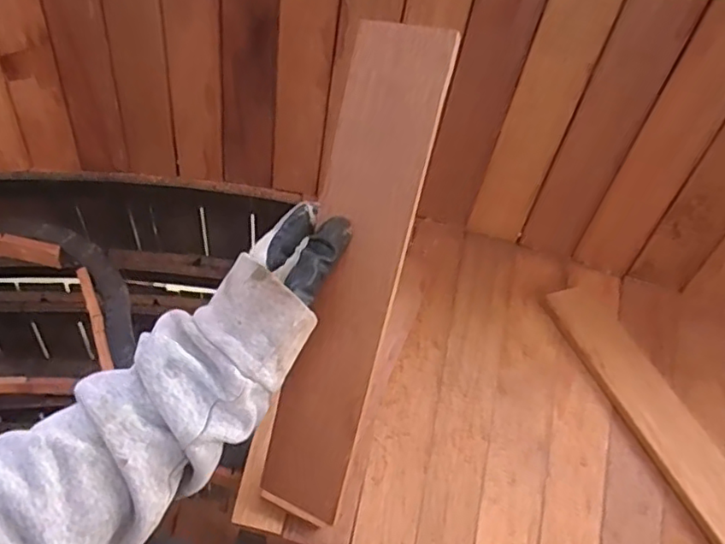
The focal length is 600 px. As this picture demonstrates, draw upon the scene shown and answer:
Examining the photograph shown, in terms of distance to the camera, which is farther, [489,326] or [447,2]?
[489,326]

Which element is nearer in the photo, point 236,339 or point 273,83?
point 236,339

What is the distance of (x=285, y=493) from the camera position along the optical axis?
428 millimetres

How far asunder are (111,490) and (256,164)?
50.7cm

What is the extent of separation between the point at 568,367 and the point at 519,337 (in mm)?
58

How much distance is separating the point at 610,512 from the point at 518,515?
0.090m

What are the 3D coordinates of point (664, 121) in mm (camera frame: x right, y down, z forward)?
(310, -157, 647)

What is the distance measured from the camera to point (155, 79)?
689mm

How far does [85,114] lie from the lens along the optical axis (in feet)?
2.332

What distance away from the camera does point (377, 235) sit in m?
0.386

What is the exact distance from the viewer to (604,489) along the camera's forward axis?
0.598m

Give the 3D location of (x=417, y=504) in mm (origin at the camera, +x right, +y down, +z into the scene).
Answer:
(48, 211, 557)

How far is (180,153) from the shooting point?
76.3 cm

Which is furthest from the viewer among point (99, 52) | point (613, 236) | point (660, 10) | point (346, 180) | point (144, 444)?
point (613, 236)

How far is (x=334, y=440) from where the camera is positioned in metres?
0.409

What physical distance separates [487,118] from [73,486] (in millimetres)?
559

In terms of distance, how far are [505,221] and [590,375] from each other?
211mm

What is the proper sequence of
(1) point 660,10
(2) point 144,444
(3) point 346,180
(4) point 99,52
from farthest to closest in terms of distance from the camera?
(4) point 99,52 → (1) point 660,10 → (3) point 346,180 → (2) point 144,444

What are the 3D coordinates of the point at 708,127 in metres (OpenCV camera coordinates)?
(0.348, -0.148, 0.639)

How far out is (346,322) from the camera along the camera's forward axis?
15.68 inches

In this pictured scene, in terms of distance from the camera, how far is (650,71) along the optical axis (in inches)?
24.44

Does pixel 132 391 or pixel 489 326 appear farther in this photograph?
pixel 489 326

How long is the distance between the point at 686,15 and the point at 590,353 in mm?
346
